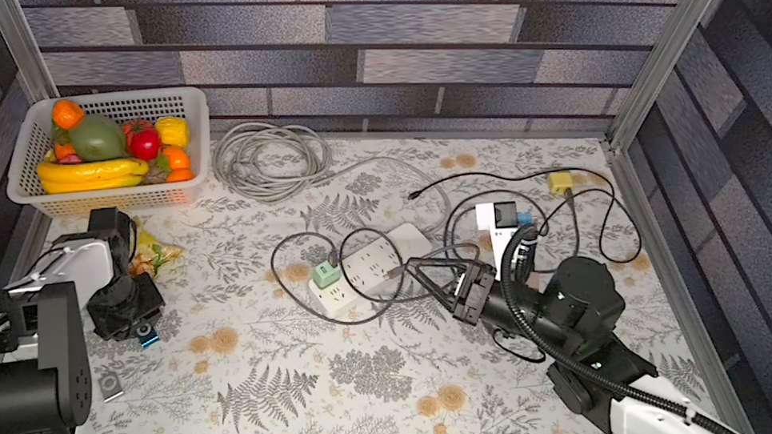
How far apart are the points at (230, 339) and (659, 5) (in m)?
0.958
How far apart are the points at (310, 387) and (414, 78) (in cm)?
63.0
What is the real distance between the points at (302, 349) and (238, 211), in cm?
30.8
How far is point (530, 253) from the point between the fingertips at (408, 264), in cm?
14.5
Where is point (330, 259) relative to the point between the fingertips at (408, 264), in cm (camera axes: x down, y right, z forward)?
1.9, -9.0, 21.8
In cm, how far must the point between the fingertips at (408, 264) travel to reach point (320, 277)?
25.5
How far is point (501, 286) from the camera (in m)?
0.665
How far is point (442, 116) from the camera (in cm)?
124.6
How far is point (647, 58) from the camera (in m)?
1.126
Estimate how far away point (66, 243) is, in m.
0.706
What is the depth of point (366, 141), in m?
1.242
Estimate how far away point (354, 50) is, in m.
1.123
